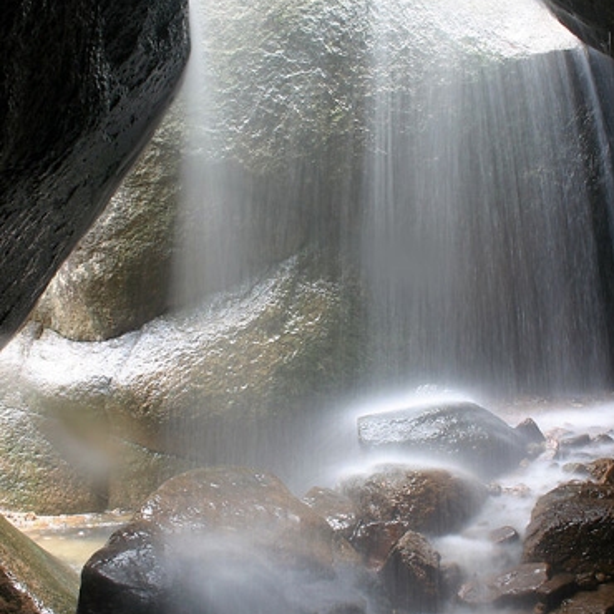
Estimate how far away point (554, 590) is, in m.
3.613
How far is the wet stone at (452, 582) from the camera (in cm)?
400.8
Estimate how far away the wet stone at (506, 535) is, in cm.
444.9
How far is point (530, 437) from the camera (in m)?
6.361
